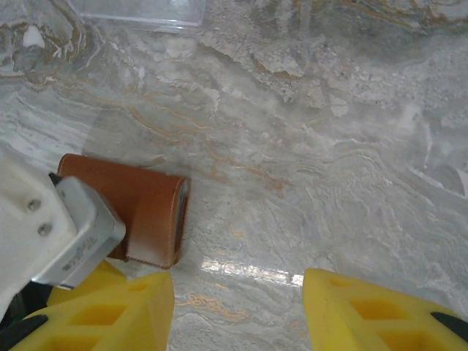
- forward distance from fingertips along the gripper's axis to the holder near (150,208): 10.7cm
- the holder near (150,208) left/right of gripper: Left
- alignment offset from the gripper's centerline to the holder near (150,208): Left: 6.2cm, then down: 3.8cm
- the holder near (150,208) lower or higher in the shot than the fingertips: Higher
